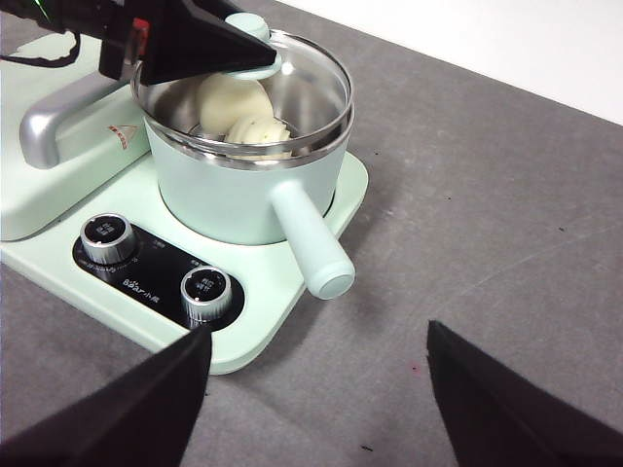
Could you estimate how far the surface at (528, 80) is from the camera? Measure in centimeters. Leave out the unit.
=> 68.4
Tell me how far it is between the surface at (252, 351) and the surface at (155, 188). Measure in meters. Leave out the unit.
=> 0.168
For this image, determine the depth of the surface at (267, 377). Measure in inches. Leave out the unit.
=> 13.2
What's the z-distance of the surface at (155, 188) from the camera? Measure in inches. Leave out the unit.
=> 14.6
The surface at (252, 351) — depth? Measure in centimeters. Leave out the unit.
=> 29.4
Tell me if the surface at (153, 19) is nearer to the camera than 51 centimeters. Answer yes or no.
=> yes
